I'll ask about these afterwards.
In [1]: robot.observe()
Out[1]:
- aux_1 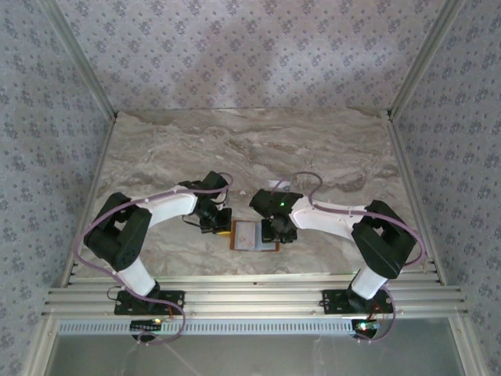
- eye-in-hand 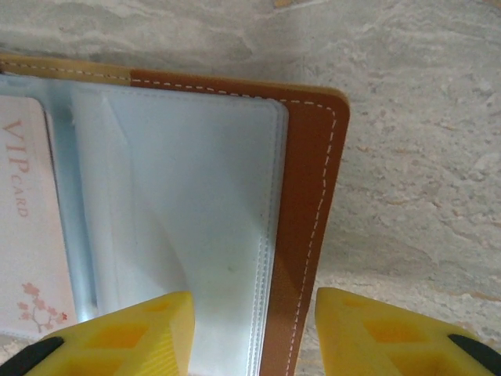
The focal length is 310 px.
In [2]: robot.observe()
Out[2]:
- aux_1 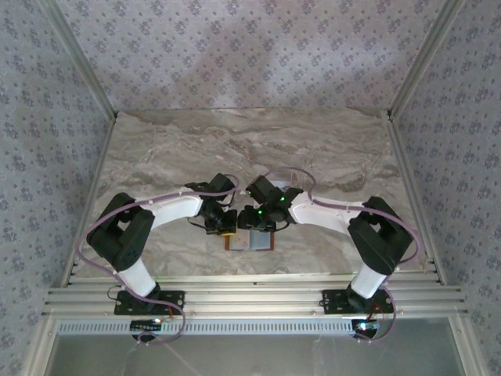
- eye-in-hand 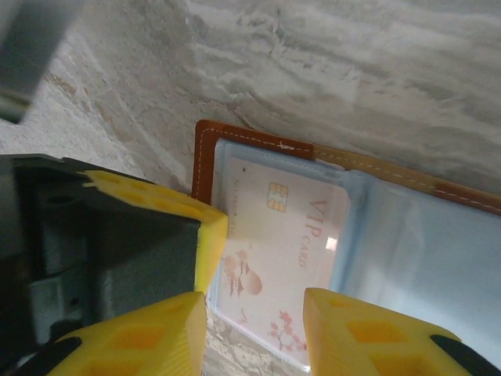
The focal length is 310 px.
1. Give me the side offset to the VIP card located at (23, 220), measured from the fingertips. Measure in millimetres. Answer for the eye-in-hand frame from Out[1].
75 millimeters left
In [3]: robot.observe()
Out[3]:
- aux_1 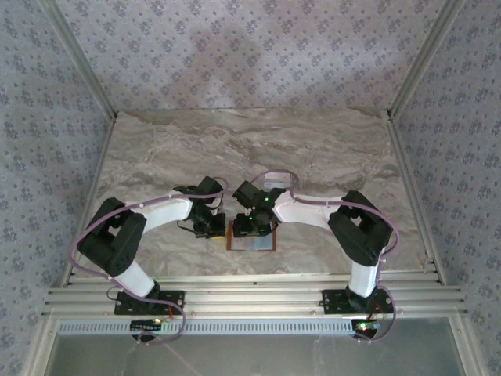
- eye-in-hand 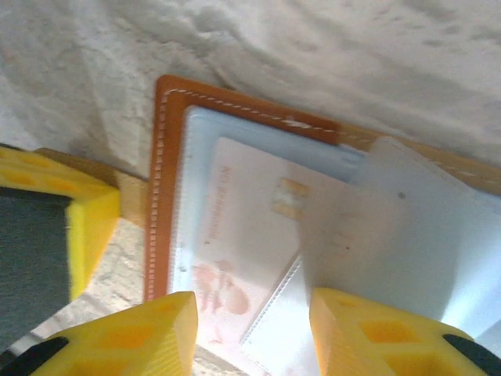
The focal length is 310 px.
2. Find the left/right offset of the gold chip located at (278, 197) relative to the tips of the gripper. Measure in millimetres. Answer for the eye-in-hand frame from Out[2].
10 millimeters right
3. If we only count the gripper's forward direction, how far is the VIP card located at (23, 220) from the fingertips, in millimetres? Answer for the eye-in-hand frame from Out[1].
roughly 15 millimeters
